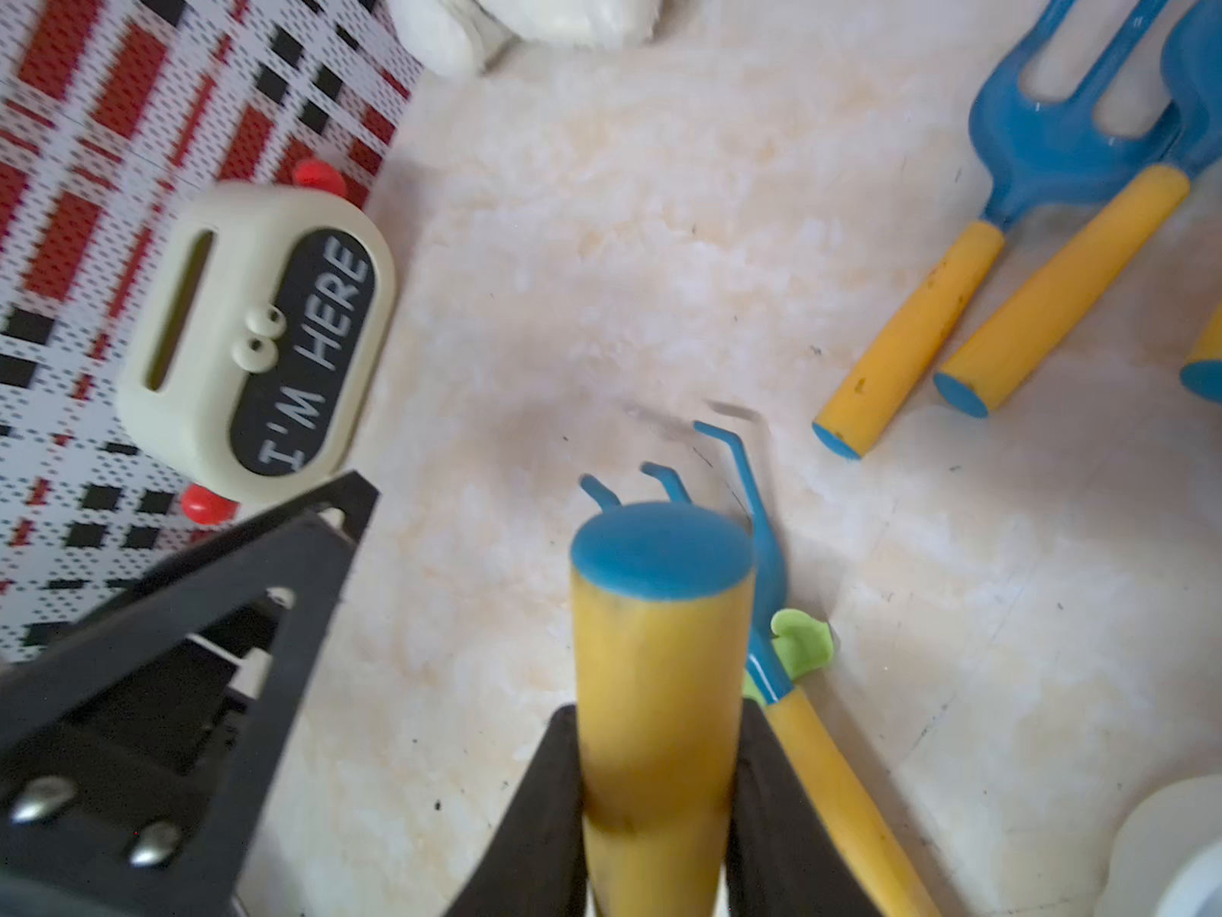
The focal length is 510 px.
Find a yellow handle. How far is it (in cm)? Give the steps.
Position in the image: (872, 393)
Edge pixels: (890, 321), (935, 353)
Span in the image = √((935 − 890)² + (353 − 321)²) = 55 px
Real span ≈ 2.2 cm
Depth = focal length × real span / span in the image = 510 × 2.2 / 55 = 20.4 cm
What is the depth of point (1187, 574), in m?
0.178
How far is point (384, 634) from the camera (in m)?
0.335
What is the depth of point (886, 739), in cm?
20.7
